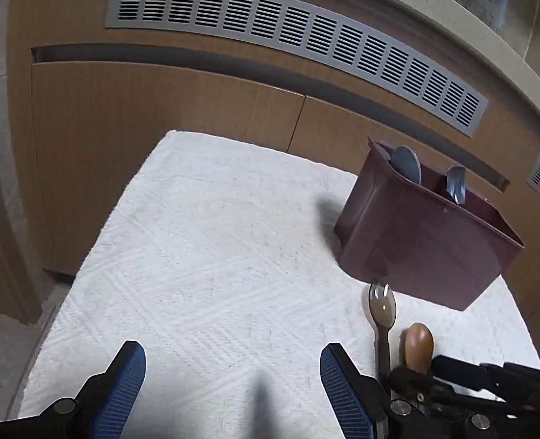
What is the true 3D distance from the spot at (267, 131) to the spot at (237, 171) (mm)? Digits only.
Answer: 118
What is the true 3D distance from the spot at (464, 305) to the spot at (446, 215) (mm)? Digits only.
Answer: 136
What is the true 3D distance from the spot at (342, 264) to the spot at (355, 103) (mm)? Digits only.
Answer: 271
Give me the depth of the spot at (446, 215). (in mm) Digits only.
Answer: 217
